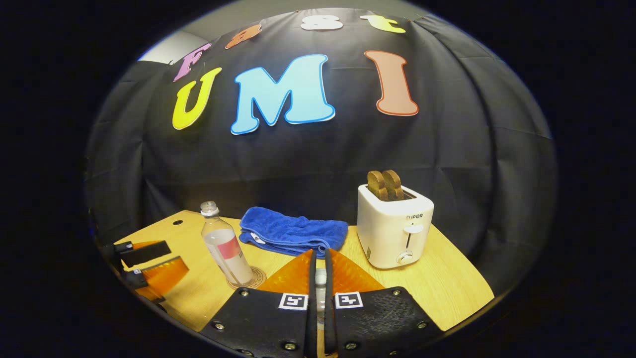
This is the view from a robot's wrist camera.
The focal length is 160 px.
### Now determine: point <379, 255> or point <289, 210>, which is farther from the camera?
point <289, 210>

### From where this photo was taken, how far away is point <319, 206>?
~0.505 m

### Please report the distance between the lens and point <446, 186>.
~0.411 m

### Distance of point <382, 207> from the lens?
~0.258 m

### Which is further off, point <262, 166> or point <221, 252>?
point <262, 166>

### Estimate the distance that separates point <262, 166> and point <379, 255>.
~0.432 m

